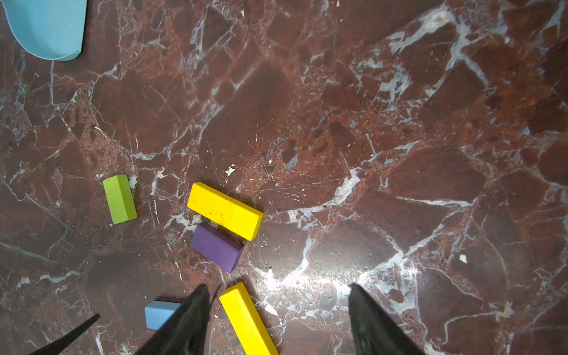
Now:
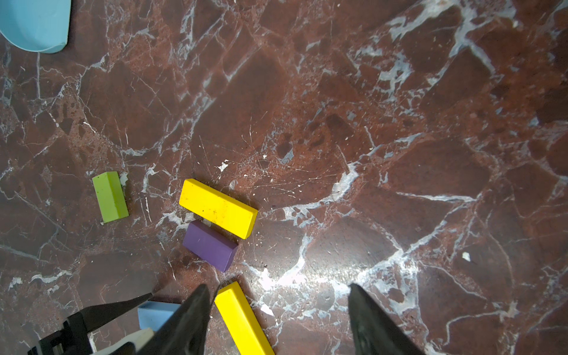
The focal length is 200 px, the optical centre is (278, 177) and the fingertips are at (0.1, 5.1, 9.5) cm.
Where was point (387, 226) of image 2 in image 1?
[388, 229]
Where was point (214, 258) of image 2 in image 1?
[221, 259]
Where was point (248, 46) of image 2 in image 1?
[255, 57]
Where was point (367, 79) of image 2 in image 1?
[368, 90]
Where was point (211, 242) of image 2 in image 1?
[218, 244]
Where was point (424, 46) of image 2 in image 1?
[422, 59]
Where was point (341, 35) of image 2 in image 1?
[343, 47]
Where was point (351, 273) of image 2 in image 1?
[353, 274]
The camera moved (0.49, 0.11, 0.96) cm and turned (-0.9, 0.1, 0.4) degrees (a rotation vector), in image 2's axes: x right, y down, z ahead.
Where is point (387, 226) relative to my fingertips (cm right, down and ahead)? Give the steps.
Same point in image 1: (388, 229)
Lens distortion: small
With the camera's turn undone = (388, 229) rotated by (0.9, -0.1, -0.4) degrees = (387, 225)
Parallax in y = 225 − 226 = -1 px, too small to triangulate
Depth ≈ 18.7 cm
Right of the camera ≈ 10.3 cm
Down from the camera ≈ 4.3 cm
Offset = (right, down, depth) − fingertips = (10.3, 4.3, 18.7) − (0.1, 5.1, 9.5) = (10.2, -0.8, 9.2) cm
Between the fingers? no
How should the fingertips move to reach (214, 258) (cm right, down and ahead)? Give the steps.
Same point in image 1: (221, 259)
Lens distortion: small
With the camera's turn undone = (221, 259) rotated by (0.9, -0.1, -0.4) degrees = (222, 256)
Parallax in x = 222 − 214 = 8 px, too small to triangulate
Depth ≈ 22.7 cm
Right of the camera ≈ -7.2 cm
Down from the camera ≈ 8.6 cm
Offset = (right, down, depth) − fingertips = (-7.2, 8.6, 22.7) − (0.1, 5.1, 9.5) = (-7.3, 3.5, 13.2) cm
Between the fingers? no
